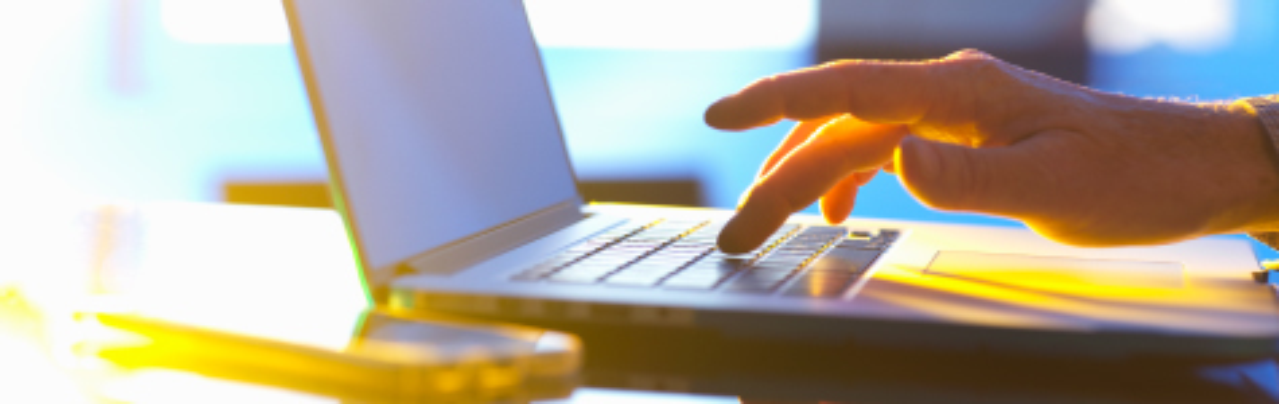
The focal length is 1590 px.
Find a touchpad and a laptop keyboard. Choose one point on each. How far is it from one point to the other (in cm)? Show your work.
Touchpad: at (1056, 270), depth ≈ 62.8 cm
Laptop keyboard: at (714, 267), depth ≈ 59.9 cm
Offset across the image ≈ 13.7 cm
Depth offset = 62.8 - 59.9 = 2.9 cm
Straight-line distance = √(offset across the image² + depth offset²) = √(13.7² + 2.9²) = 14.0 cm
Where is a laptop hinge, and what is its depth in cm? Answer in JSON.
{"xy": [494, 241], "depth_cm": 66.8}
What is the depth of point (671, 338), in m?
0.53
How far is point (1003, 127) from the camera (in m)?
0.66
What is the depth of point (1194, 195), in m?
0.64
